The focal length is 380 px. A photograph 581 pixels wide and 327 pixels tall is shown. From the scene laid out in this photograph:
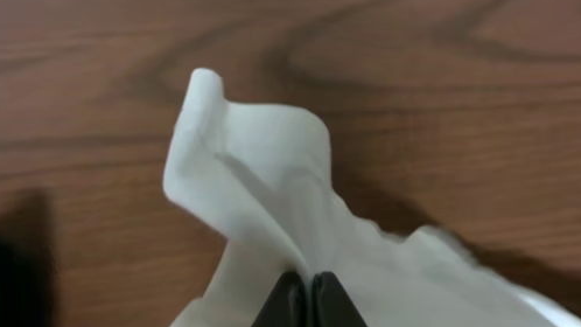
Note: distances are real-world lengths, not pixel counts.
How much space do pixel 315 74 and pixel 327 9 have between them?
48 mm

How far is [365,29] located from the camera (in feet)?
0.780

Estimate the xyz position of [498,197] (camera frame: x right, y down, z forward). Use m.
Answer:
(0.111, 0.018, 0.196)

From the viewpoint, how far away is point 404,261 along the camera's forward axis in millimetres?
184

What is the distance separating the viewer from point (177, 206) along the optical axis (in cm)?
21.8

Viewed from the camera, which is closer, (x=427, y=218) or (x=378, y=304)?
(x=378, y=304)

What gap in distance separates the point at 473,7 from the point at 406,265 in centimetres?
16.8

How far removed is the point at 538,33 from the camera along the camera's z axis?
22.2cm

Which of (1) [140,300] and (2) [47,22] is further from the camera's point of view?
(2) [47,22]

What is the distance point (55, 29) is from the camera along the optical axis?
0.268 metres

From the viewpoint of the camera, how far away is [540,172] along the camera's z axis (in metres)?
0.197

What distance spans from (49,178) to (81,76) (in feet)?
0.227

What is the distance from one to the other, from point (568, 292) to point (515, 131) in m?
0.087

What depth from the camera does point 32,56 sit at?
26.4 centimetres

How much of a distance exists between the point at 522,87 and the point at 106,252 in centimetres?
25.5

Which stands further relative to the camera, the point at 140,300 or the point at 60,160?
the point at 60,160

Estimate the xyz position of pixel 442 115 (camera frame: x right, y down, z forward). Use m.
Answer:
(0.088, -0.028, 0.214)

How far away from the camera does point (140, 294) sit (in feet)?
0.674

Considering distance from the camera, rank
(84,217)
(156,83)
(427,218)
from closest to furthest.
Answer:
(427,218) → (84,217) → (156,83)

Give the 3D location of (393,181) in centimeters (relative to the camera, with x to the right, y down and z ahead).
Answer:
(5.7, 1.0, 20.7)

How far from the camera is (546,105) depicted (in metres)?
0.208

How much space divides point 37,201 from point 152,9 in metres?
0.143

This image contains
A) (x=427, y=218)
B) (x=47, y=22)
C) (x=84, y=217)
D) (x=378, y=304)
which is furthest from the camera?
(x=47, y=22)
